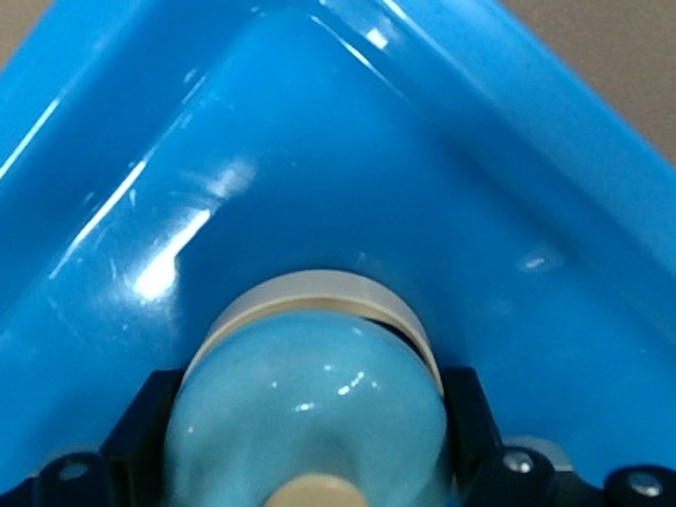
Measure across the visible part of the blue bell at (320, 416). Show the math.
Real size ≈ 5.3 cm
Edges: (169, 416), (446, 416)
Apparent size = 446 - 169 = 277 px
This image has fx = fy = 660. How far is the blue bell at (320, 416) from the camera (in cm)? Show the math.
Distance = focal length · real size / apparent size = 660 · 5.3 / 277 = 12.6 cm
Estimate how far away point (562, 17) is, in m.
0.14
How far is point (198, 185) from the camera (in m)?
0.15
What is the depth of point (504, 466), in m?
0.11
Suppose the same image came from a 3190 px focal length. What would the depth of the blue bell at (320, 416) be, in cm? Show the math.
Distance = focal length · real size / apparent size = 3190 · 5.3 / 277 = 61.0 cm
